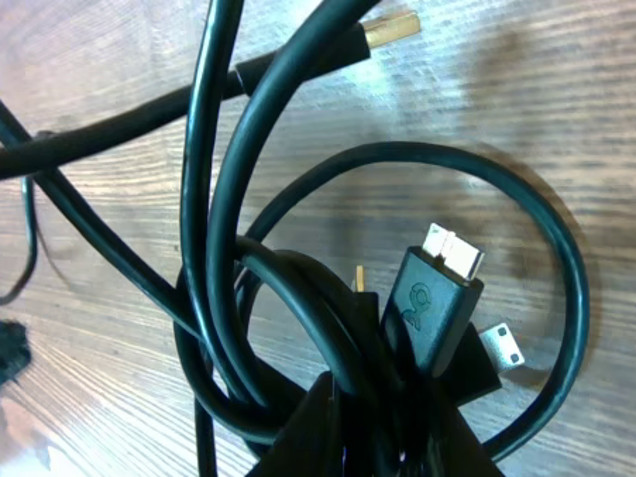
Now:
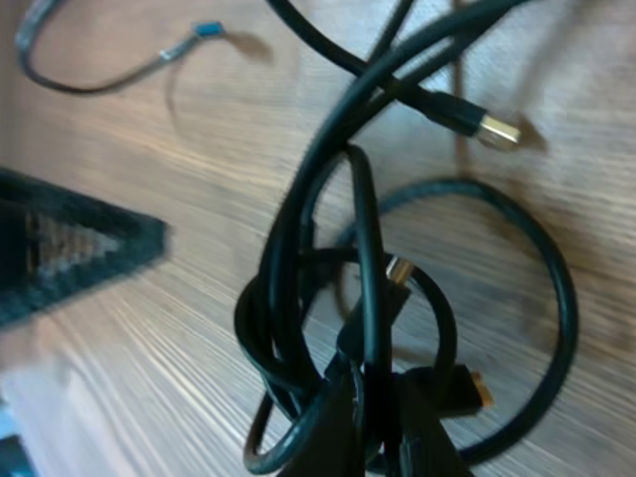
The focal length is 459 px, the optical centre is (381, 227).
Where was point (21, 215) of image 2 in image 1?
out of view
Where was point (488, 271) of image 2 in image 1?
[398, 206]
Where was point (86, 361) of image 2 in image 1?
[60, 434]
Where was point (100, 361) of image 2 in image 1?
[72, 429]
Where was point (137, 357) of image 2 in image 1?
[103, 413]
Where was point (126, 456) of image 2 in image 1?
out of view
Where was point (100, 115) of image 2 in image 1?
out of view
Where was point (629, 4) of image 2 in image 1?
out of view
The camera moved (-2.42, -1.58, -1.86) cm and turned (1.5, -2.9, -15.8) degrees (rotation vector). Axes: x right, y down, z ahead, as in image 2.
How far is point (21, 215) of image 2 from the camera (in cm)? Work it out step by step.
Match in image 1: out of view, so can't triangulate
Depth ≈ 16.0 cm
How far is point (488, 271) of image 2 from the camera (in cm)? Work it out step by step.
Match in image 1: (398, 206)
Lens distortion: small
Corrected for the turn = (398, 206) rotated by (-1.5, 2.9, 15.8) degrees = (424, 226)
Parallax in x = 424 − 488 = -64 px
Pixels from centre = 424 − 381 = 43 px
Depth = (focal length × move right − pixels from centre × move ahead) ÷ parallax = (459 × (-2.42) − 43 × (-1.86)) ÷ (-64) = (-1110.78 − (-79.98)) ÷ (-64) = -1030.8 ÷ (-64) = 16.1 cm
